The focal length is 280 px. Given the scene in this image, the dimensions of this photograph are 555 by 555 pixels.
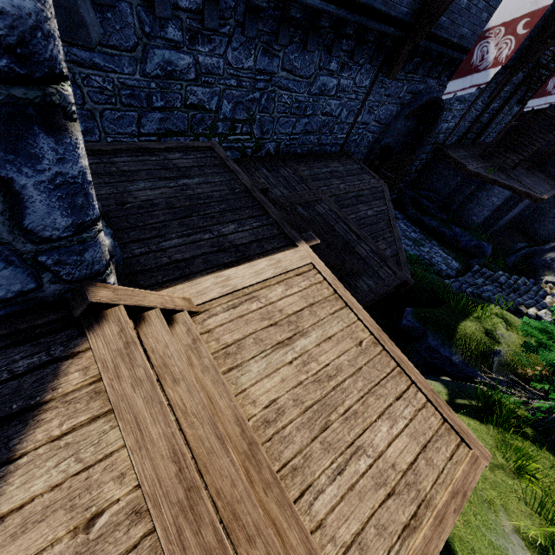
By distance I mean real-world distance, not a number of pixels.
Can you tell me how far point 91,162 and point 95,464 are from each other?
3870 millimetres

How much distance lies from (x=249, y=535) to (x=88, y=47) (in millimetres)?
5412

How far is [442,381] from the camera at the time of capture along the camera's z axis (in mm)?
6746

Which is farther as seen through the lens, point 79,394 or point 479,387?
point 479,387

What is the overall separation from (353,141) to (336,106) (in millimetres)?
2467

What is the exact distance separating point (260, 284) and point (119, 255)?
1540mm

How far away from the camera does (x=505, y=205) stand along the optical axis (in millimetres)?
17703

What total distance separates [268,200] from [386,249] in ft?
16.1

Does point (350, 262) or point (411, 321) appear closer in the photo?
point (350, 262)

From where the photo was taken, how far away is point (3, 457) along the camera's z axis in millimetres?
1455

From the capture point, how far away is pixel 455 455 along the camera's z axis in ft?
9.06

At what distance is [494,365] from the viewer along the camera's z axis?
7.45 metres

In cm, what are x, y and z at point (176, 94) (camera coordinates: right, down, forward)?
(-242, -440, 666)

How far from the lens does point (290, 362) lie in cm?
288

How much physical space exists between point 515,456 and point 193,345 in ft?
19.5

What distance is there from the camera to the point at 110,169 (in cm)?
390

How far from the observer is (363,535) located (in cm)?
214

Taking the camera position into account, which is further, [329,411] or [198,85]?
[198,85]

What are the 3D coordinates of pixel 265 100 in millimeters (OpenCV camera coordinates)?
(-343, -5197, 8133)

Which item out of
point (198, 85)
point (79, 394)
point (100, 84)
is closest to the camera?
point (79, 394)

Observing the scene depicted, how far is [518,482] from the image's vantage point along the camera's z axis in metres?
4.41

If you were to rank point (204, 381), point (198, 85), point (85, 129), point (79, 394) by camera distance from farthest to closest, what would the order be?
point (198, 85)
point (85, 129)
point (204, 381)
point (79, 394)

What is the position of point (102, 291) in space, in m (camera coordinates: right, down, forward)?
(-1.28, 0.11, 2.04)
